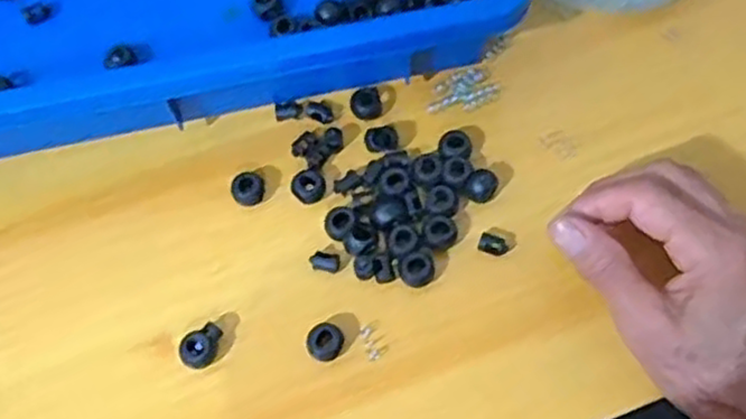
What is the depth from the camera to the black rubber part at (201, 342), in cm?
35.5
